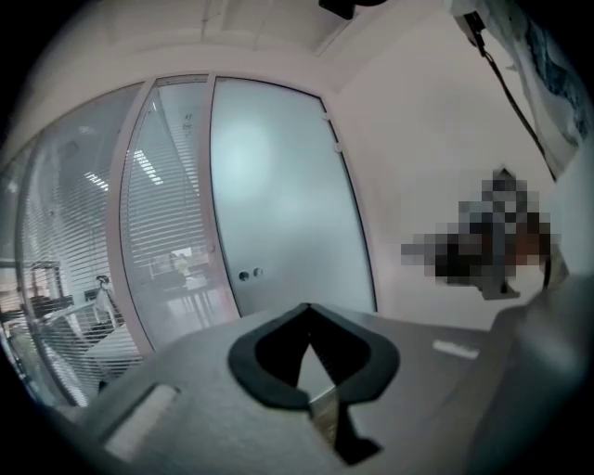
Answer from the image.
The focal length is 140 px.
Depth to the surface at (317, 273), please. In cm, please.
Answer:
Roughly 69.4 cm.
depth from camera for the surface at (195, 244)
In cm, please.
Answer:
That's 44.5 cm.
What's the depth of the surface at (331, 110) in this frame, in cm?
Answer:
It's about 90.6 cm away.
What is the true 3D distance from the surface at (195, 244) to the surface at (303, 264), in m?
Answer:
Looks like 0.470 m.
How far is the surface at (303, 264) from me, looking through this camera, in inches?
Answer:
It's roughly 26.1 in from the lens.
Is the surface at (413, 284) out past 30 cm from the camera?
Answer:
yep
